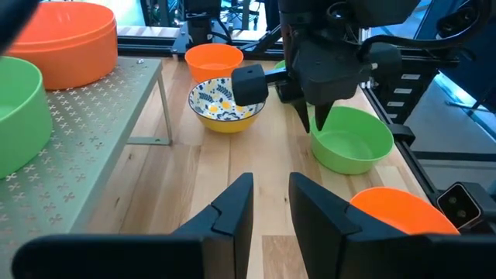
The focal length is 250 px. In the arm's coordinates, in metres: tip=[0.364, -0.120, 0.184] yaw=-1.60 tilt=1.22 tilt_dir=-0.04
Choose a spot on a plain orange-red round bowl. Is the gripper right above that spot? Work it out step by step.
Plain orange-red round bowl: pixel (66, 42)
Going straight down, the gripper lands: below the image
Offset right in the image ≈ -0.177 m
Offset up in the image ≈ 0.159 m
Image right, in the arm's axes = (cos(yaw), sin(yaw)) = (cos(-1.60), sin(-1.60)) = (-0.029, -1.000)
Image up, in the arm's axes = (-sin(yaw), cos(yaw)) = (1.000, -0.029)
Move = offset right * image right + offset up * image up = -0.177 * (-0.029, -1.000) + 0.159 * (1.000, -0.029) = (0.164, 0.172) m
Goal = tip + move = (0.364, -0.120) + (0.164, 0.172) = (0.528, 0.052) m
Distance to move = sqrt(0.164^2 + 0.172^2) = 0.238 m
Lined up (within 0.02 m)? 0.238 >= 0.02, so no
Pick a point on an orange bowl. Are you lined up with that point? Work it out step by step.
Orange bowl: pixel (388, 204)
Going straight down, the gripper lands: below the image
Offset right in the image ≈ 0.156 m
Offset up in the image ≈ 0.107 m
Image right, in the arm's axes = (cos(yaw), sin(yaw)) = (cos(-1.60), sin(-1.60)) = (-0.029, -1.000)
Image up, in the arm's axes = (-sin(yaw), cos(yaw)) = (1.000, -0.029)
Move = offset right * image right + offset up * image up = 0.156 * (-0.029, -1.000) + 0.107 * (1.000, -0.029) = (0.102, -0.159) m
Goal = tip + move = (0.364, -0.120) + (0.102, -0.159) = (0.466, -0.279) m
Distance to move = sqrt(0.102^2 + (-0.159)^2) = 0.189 m
Lined up (within 0.02 m)? 0.189 >= 0.02, so no
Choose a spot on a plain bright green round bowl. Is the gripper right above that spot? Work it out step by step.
Plain bright green round bowl: pixel (353, 142)
Going straight down, the gripper lands: below the image
Offset right in the image ≈ 0.162 m
Offset up in the image ≈ 0.243 m
Image right, in the arm's axes = (cos(yaw), sin(yaw)) = (cos(-1.60), sin(-1.60)) = (-0.029, -1.000)
Image up, in the arm's axes = (-sin(yaw), cos(yaw)) = (1.000, -0.029)
Move = offset right * image right + offset up * image up = 0.162 * (-0.029, -1.000) + 0.243 * (1.000, -0.029) = (0.238, -0.169) m
Goal = tip + move = (0.364, -0.120) + (0.238, -0.169) = (0.602, -0.289) m
Distance to move = sqrt(0.238^2 + (-0.169)^2) = 0.292 m
Lined up (within 0.02 m)? 0.292 >= 0.02, so no
